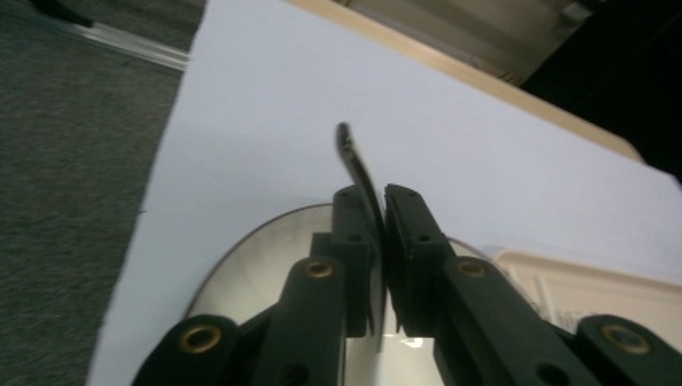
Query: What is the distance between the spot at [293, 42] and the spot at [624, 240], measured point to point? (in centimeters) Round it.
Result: Just about 43 cm.
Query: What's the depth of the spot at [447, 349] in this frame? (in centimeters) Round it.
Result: The spot at [447, 349] sits about 7 cm away.
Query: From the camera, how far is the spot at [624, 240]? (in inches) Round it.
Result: Approximately 16 in.
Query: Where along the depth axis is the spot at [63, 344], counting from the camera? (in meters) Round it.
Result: 0.62 m or so.
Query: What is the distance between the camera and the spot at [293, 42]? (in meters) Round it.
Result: The spot at [293, 42] sits about 0.31 m away.
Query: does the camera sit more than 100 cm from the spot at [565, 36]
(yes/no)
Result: yes
